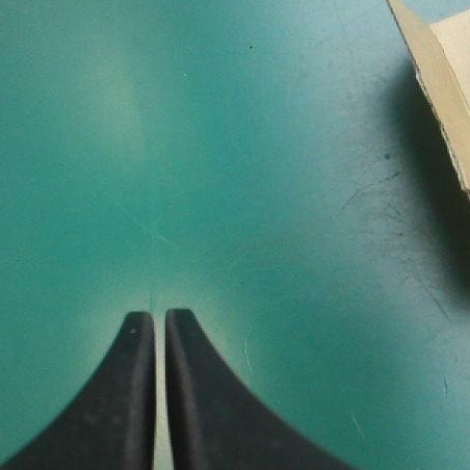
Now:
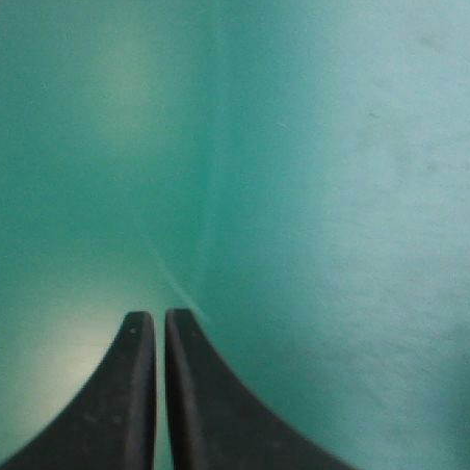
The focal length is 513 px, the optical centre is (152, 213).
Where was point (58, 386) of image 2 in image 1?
[72, 323]
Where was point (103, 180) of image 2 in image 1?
[73, 157]
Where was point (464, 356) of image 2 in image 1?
[368, 213]
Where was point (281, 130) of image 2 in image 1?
[199, 79]
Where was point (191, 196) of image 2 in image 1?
[142, 150]
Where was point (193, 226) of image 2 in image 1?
[148, 173]
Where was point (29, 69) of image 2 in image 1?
[1, 88]
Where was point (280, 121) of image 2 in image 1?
[197, 72]
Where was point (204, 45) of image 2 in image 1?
[128, 29]
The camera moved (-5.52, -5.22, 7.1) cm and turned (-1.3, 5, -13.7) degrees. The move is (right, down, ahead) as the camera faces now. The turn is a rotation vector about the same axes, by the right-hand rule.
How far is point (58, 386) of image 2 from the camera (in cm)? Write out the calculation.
Match in image 1: (72, 323)
Lens distortion: small
Corrected for the turn = (72, 323) rotated by (1.3, -5, 13.7) degrees = (3, 285)
Disparity in y = 285 - 386 = -101 px
Pixels from centre = 285 - 213 = 72 px
Depth = (focal length · move down - pixels from centre · move ahead) / disparity = (513 · (-5.22) - 72 · 7.1) / (-101) = (-2677.86 - 511.2) / (-101) = -3189.06 / (-101) = 31.6 cm
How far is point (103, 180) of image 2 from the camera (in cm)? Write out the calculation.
Match in image 1: (73, 157)
Lens distortion: small
Corrected for the turn = (73, 157) rotated by (1.3, -5, 13.7) degrees = (44, 121)
Disparity in x = 44 - 103 = -59 px
Pixels from centre = 44 - 152 = -108 px
Depth = (focal length · move right - pixels from centre · move ahead) / disparity = (513 · (-5.52) - (-108) · 7.1) / (-59) = (-2831.76 - (-766.8)) / (-59) = -2064.96 / (-59) = 35.0 cm
